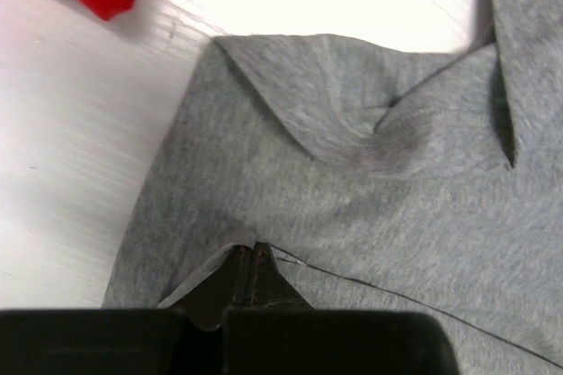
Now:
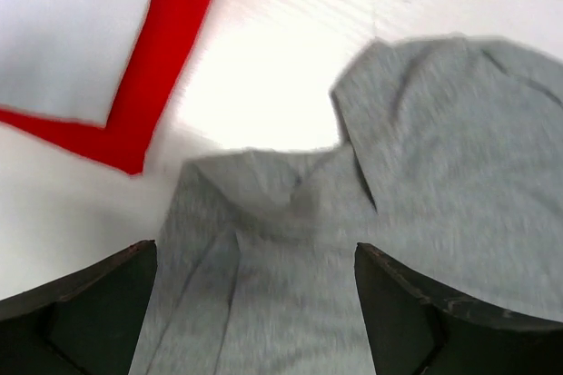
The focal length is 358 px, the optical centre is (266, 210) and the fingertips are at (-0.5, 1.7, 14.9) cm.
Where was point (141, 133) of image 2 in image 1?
out of view
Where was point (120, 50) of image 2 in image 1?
out of view
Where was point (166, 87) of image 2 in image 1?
out of view
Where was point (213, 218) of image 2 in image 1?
[243, 144]
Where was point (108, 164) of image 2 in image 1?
out of view
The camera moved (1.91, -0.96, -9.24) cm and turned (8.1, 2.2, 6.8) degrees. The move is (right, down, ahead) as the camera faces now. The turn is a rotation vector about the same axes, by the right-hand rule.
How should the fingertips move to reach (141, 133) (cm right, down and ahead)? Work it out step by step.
Same point in image 1: out of view, so can't triangulate
Depth: about 17.6 cm
Right of the camera = (x - centre x) * depth / focal length = (141 - 266) * 17.6 / 358 = -6.1 cm
Down from the camera = (y - centre y) * depth / focal length = (133 - 210) * 17.6 / 358 = -3.8 cm
From the fingertips = (right, down, depth) - fingertips = (-6.1, -3.8, 17.6) - (-0.5, 1.7, 14.9) = (-5.6, -5.5, 2.7) cm
Would closing now pinch that exact spot? no
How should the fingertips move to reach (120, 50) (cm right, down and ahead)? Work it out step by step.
Same point in image 1: out of view, so can't triangulate
Depth: about 14.2 cm
Right of the camera = (x - centre x) * depth / focal length = (120 - 266) * 14.2 / 358 = -5.8 cm
Down from the camera = (y - centre y) * depth / focal length = (50 - 210) * 14.2 / 358 = -6.3 cm
From the fingertips = (right, down, depth) - fingertips = (-5.8, -6.3, 14.2) - (-0.5, 1.7, 14.9) = (-5.3, -8.0, -0.7) cm
Would closing now pinch that exact spot? no
